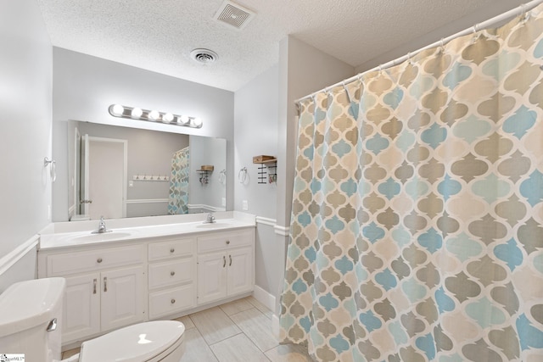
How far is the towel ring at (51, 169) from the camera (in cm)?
198.8
